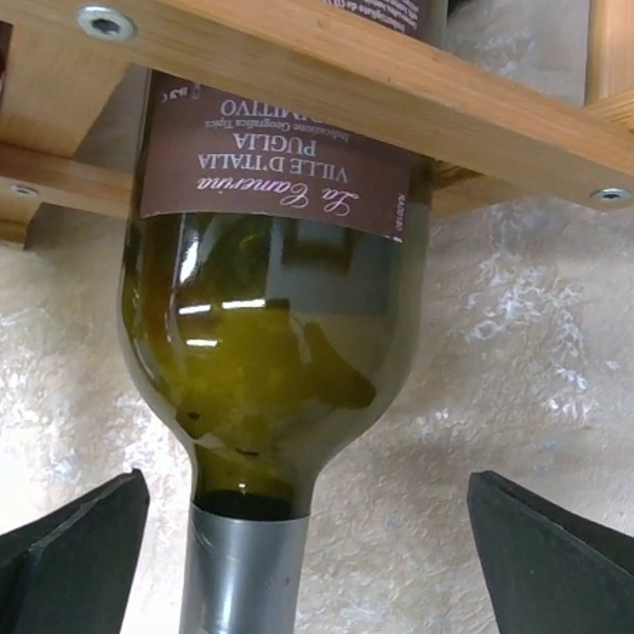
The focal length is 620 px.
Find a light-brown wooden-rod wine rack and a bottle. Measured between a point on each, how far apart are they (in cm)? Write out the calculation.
Light-brown wooden-rod wine rack: at (257, 40), depth ≈ 8.4 cm
Bottle: at (277, 232), depth ≈ 12.1 cm
Difference across the image ≈ 2.0 cm
Depth difference = 12.1 - 8.4 = 3.7 cm
Distance = √(difference across the image² + depth difference²) = √(2.0² + 3.7²) = 4.2 cm
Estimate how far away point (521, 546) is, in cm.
11.0
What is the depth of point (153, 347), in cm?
13.3
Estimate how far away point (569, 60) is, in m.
0.220
